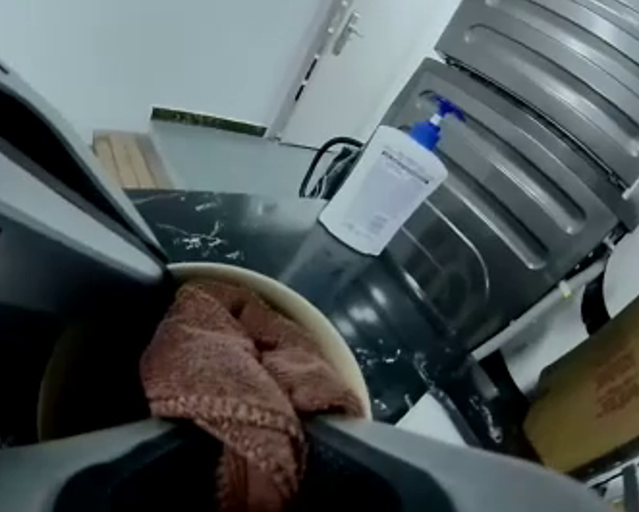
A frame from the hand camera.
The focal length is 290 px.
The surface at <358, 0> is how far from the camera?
Approximately 172.0 cm.
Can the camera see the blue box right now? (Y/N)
N.
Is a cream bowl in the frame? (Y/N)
Y.
